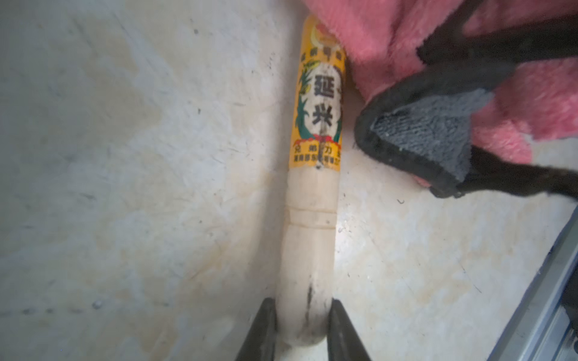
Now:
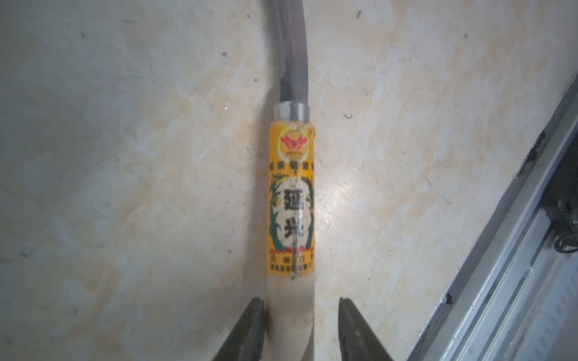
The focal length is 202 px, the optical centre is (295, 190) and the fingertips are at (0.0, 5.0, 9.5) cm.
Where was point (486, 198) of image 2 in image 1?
[512, 289]
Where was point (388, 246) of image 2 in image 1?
[422, 331]
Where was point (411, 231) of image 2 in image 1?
[444, 317]
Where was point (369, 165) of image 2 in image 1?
[414, 248]
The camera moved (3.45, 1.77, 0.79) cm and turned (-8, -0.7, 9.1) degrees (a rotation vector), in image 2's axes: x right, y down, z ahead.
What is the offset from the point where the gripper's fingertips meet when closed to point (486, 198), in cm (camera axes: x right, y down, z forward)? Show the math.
In image 1: (512, 289)
Lens distortion: small
With the camera's turn undone = (512, 289) rotated by (8, 0.7, -9.1) degrees = (518, 223)
Shift in x = 518 - 486 = 32 px
Pixels from centre = 518 - 295 = 223 px
Depth = (focal length × move right - pixels from centre × move ahead) / shift = (202 × 3.45 - 223 × 0.79) / 32 = (696.9 - 176.17) / 32 = 520.73 / 32 = 16.3 cm
Right of the camera = (x - centre x) × depth / focal length = (486 - 295) × 16.3 / 202 = 15.4 cm
Down from the camera = (y - centre y) × depth / focal length = (198 - 190) × 16.3 / 202 = 0.6 cm
From the fingertips = (right, down, depth) - fingertips = (15.4, 0.6, 16.3) - (0.0, 5.0, 9.5) = (15.4, -4.4, 6.8) cm
Between the fingers? no
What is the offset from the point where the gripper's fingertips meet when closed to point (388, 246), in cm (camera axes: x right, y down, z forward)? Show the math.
In image 1: (422, 331)
Lens distortion: small
With the camera's turn undone = (422, 331) rotated by (8, 0.7, -9.1) degrees = (433, 274)
Shift in x = 433 - 388 = 45 px
Pixels from centre = 433 - 295 = 138 px
Depth = (focal length × move right - pixels from centre × move ahead) / shift = (202 × 3.45 - 138 × 0.79) / 45 = (696.9 - 109.02) / 45 = 587.88 / 45 = 13.1 cm
Right of the camera ≈ 6.0 cm
Down from the camera ≈ 3.4 cm
From the fingertips = (right, down, depth) - fingertips = (6.0, 3.4, 13.1) - (0.0, 5.0, 9.5) = (6.0, -1.6, 3.6) cm
Between the fingers? no
